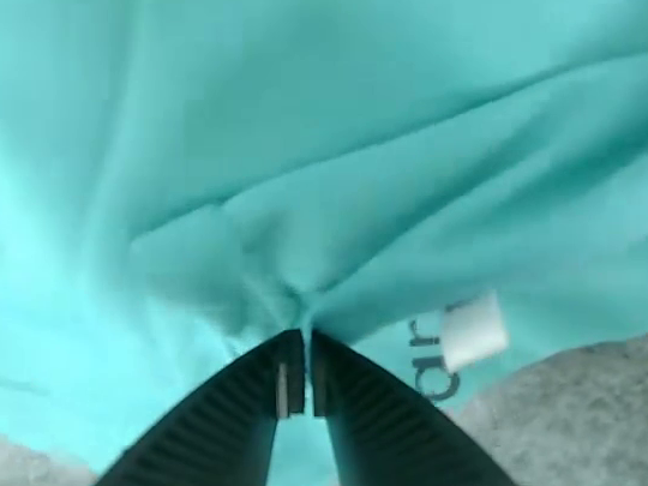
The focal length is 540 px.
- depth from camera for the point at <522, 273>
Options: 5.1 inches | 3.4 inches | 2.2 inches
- 5.1 inches
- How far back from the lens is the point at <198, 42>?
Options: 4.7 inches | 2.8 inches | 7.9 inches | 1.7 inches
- 4.7 inches
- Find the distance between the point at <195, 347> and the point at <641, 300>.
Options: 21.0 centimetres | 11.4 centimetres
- 11.4 centimetres
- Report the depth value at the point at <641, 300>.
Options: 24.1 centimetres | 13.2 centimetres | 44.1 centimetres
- 13.2 centimetres
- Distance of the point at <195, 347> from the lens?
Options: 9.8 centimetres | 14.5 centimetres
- 14.5 centimetres
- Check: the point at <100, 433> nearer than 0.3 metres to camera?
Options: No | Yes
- Yes
